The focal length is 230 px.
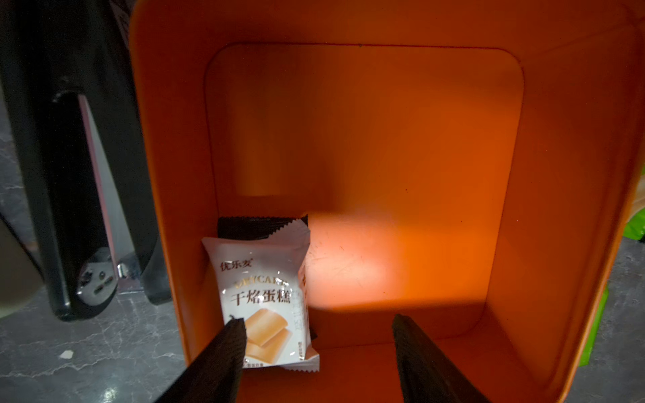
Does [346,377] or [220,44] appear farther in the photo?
[346,377]

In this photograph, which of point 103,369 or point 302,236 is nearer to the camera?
point 302,236

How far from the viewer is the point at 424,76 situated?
0.420ft

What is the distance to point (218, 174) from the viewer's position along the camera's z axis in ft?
0.429

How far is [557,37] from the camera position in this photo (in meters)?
0.104

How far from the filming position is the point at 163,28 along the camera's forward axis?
0.073m

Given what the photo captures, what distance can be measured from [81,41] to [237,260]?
4.20 inches

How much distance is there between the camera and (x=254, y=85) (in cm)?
12.2

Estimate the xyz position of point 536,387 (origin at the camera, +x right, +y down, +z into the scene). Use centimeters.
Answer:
(12.3, 9.9, 12.8)

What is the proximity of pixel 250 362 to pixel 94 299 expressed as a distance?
0.088 meters

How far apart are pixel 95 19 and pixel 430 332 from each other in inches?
9.86

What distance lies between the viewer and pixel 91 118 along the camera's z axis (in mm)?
100

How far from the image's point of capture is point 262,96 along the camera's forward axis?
12.3 centimetres

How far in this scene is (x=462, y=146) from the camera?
0.457 ft

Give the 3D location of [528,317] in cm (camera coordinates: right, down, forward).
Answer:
(12.5, 6.6, 13.6)

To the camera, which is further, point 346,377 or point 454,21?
point 346,377

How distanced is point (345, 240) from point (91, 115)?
140 millimetres
